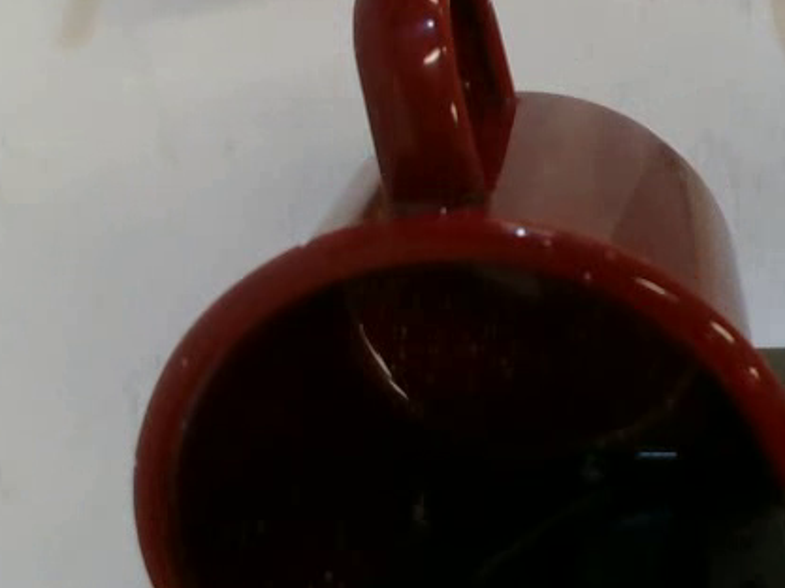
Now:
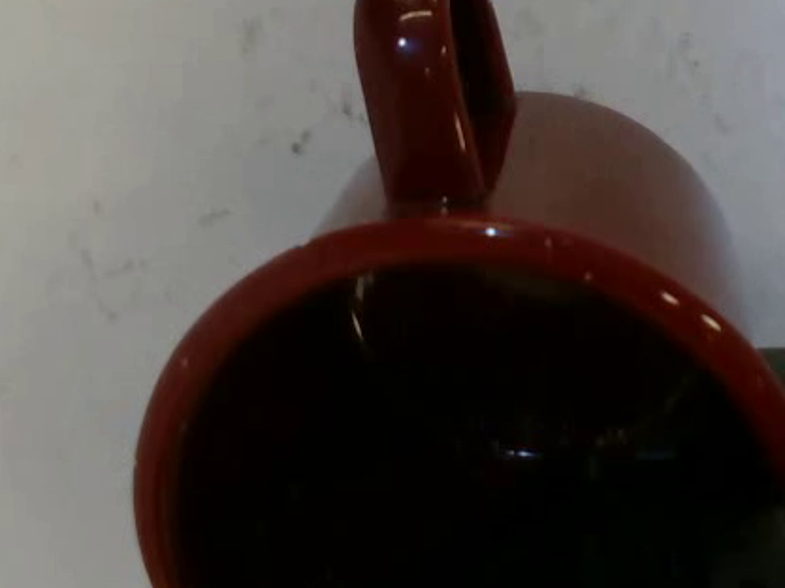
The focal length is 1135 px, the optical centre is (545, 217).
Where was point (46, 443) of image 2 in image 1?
[39, 564]
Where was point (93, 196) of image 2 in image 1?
[156, 352]
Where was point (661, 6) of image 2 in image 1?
hidden
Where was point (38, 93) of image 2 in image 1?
[137, 256]
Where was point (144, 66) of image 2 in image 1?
[235, 255]
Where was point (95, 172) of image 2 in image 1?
[164, 332]
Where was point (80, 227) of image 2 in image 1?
[135, 376]
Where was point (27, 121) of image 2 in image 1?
[119, 277]
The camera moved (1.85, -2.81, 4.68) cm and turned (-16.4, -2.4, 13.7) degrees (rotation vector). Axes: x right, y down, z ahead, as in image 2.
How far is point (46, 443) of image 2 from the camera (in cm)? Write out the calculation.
Same point in image 1: (39, 564)
Lens distortion: small
Without the rotation = (39, 564) rotated by (16.4, 2.4, -13.7) degrees = (173, 324)
Shift in x = 173 - 46 = 127 px
Pixels from centre = 173 - 545 = -372 px
Depth = (focal length * move right - pixels from centre * move ahead) / shift = (1135 * 1.85 - (-372) * 4.68) / 127 = (2099.75 - (-1740.96)) / 127 = 3840.71 / 127 = 30.2 cm
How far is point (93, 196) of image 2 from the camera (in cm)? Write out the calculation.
Same point in image 1: (156, 352)
Lens distortion: small
Without the rotation = (156, 352) rotated by (16.4, 2.4, -13.7) degrees = (213, 110)
Shift in x = 213 - 93 = 120 px
Pixels from centre = 213 - 545 = -332 px
Depth = (focal length * move right - pixels from centre * move ahead) / shift = (1135 * 1.85 - (-332) * 4.68) / 120 = (2099.75 - (-1553.76)) / 120 = 3653.51 / 120 = 30.4 cm
